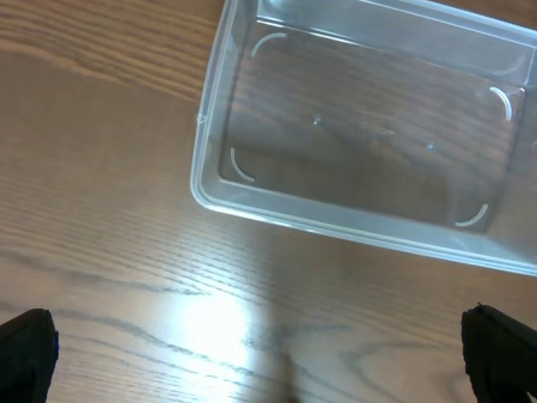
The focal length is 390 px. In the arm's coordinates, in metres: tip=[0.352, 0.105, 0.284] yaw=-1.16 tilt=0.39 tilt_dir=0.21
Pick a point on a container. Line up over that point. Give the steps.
Container: pixel (409, 120)
Going straight down, the gripper lands at: (251, 213)
Offset right in the image ≈ 0.163 m
Offset up in the image ≈ 0.084 m
Image right, in the arm's axes = (cos(yaw), sin(yaw)) = (cos(-1.16), sin(-1.16)) = (0.399, -0.917)
Image up, in the arm's axes = (-sin(yaw), cos(yaw)) = (0.917, 0.399)
Move = offset right × image right + offset up × image up = 0.163 × (0.399, -0.917) + 0.084 × (0.917, 0.399) = (0.142, -0.116) m
New position = tip + move = (0.352, 0.105) + (0.142, -0.116) = (0.494, -0.011) m
Length of the move = √(0.142² + (-0.116)²) = 0.183 m
Lined up before moving (within 0.02 m)? 0.183 ≥ 0.02, so no
